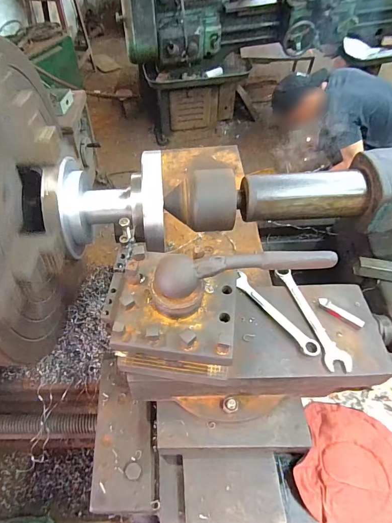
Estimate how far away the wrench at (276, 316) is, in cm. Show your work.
Edge pixels: (237, 275), (318, 355)
Real span parallel to the image plane: about 15.9 cm
Span in pixels = sqrt((318 - 237)^2 + (355 - 275)^2) = 114 px
Focal length: about 350 px
Depth = focal length * real span / span in pixels = 350 * 15.9 / 114 = 48.8 cm
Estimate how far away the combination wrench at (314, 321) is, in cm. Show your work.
Edge pixels: (275, 270), (347, 372)
Real span parallel to the image plane: about 17.3 cm
Span in pixels = sqrt((347 - 275)^2 + (372 - 270)^2) = 125 px
Depth = focal length * real span / span in pixels = 350 * 17.3 / 125 = 48.4 cm
